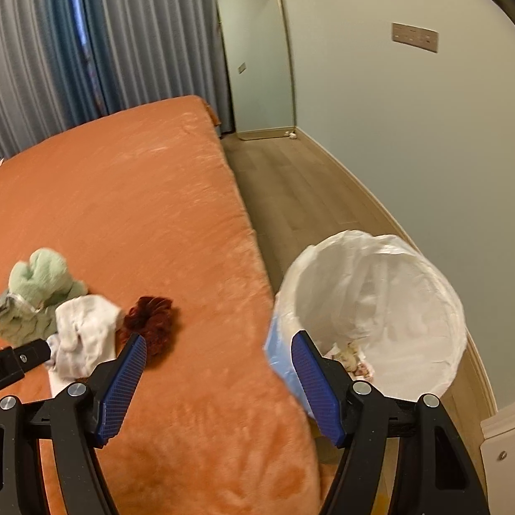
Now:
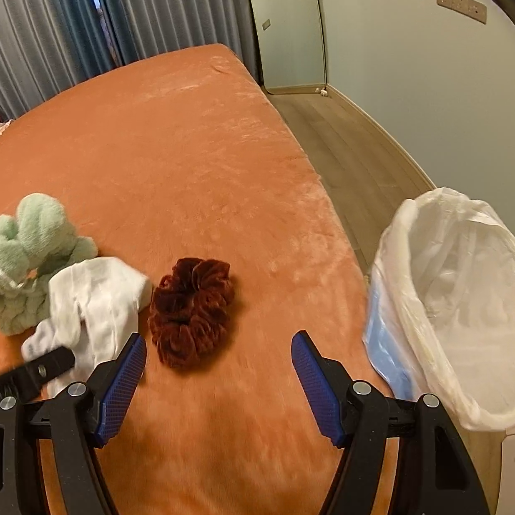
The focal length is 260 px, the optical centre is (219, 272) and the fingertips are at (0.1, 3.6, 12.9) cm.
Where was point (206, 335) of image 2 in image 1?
[155, 343]
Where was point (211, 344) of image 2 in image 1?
[158, 349]
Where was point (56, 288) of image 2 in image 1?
[61, 314]
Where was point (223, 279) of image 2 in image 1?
[166, 309]
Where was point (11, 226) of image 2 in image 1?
[28, 270]
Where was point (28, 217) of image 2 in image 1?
[41, 265]
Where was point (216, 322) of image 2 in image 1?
[162, 335]
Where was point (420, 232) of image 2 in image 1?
[332, 269]
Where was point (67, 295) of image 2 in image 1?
[68, 318]
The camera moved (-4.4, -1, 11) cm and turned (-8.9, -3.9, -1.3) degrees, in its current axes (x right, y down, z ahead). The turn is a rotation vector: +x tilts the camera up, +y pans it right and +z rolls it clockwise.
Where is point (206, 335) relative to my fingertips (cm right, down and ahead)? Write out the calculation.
Same point in image 1: (155, 343)
Lens distortion: too large to triangulate
Estimated depth ≈ 17.1 cm
Right of the camera = (x - centre x) × depth / focal length = (206 - 219) × 17.1 / 260 = -0.9 cm
Down from the camera = (y - centre y) × depth / focal length = (335 - 272) × 17.1 / 260 = 4.1 cm
From the fingertips = (right, down, depth) - fingertips = (-0.9, 4.1, 17.1) - (0.1, 3.6, 12.9) = (-1.0, 0.5, 4.2) cm
Between the fingers? no
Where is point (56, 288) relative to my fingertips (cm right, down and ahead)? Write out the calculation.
Same point in image 1: (61, 314)
Lens distortion: too large to triangulate
Estimated depth ≈ 18.5 cm
Right of the camera ≈ -13.5 cm
Down from the camera ≈ 1.4 cm
From the fingertips = (right, down, depth) - fingertips = (-13.5, 1.4, 18.5) - (0.1, 3.6, 12.9) = (-13.6, -2.2, 5.6) cm
Between the fingers? no
